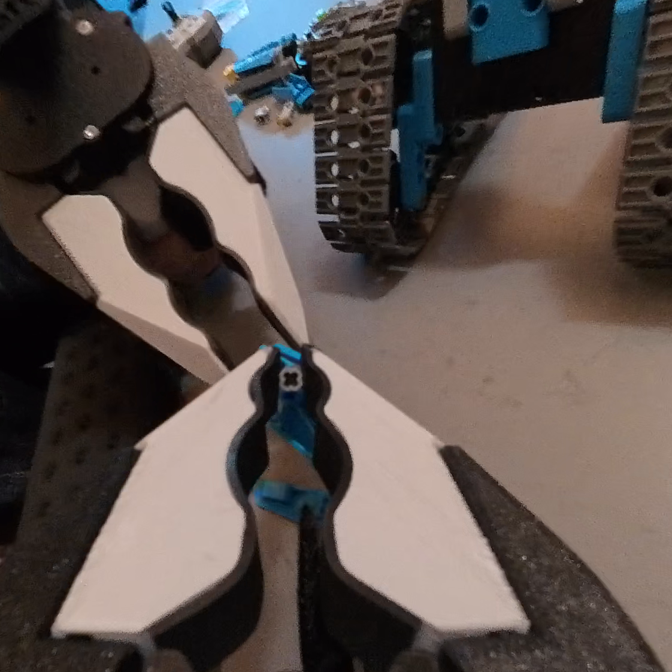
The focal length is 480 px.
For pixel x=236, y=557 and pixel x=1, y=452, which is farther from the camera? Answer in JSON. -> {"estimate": "pixel x=1, y=452"}
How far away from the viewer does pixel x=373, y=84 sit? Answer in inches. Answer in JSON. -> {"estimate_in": 7.8}
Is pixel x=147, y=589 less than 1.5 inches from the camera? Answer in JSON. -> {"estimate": false}
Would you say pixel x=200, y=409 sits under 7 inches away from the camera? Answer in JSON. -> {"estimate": true}
